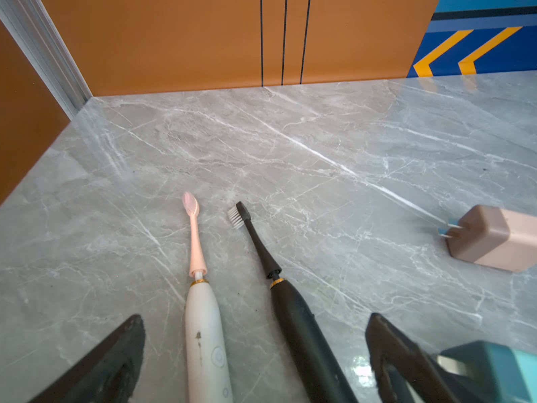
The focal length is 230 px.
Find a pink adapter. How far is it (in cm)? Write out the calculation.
Position in the image: (507, 240)
Edge pixels: (497, 268), (510, 210)
Apparent span = sqrt((510 - 497)^2 + (268 - 210)^2) = 59 px
True span ≈ 4.4 cm
Depth = focal length * true span / apparent span = 230 * 4.4 / 59 = 17.2 cm
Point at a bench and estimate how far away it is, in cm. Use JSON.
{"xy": [325, 140], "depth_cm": 29.0}
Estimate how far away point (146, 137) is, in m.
0.306
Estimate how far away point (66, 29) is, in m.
0.349
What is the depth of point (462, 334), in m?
0.154
